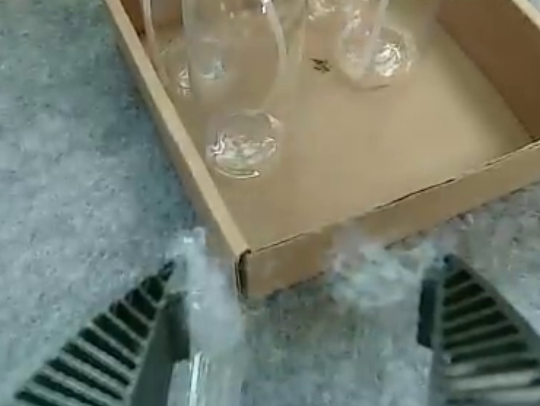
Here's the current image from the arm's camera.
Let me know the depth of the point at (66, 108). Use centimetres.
29.0 centimetres
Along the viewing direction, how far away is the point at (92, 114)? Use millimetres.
288 millimetres
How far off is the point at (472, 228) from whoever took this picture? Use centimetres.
26.4 centimetres
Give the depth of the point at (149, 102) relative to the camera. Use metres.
0.266 metres
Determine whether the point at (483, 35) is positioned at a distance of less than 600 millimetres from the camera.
Yes
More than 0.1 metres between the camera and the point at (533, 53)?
Yes
